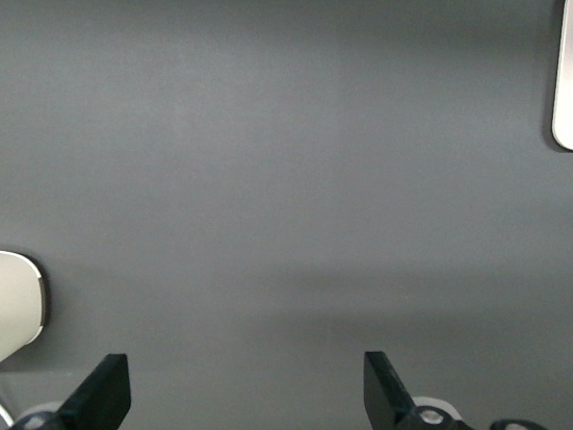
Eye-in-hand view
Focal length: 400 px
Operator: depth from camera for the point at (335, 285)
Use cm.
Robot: roughly 57.5 centimeters
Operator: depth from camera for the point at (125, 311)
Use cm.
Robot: roughly 56.4 centimeters
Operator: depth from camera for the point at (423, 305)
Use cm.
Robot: roughly 58.5 centimeters
